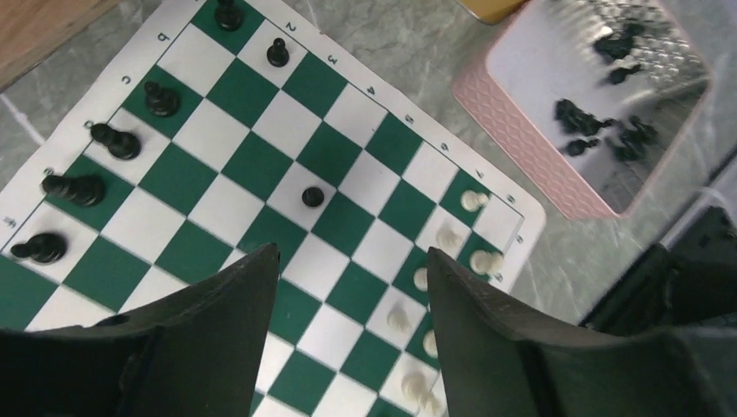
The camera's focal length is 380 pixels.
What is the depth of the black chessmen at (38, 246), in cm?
23.1
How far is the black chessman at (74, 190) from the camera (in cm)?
22.4
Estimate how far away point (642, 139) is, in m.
0.346
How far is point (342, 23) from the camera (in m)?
0.286
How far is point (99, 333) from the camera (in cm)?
6.2
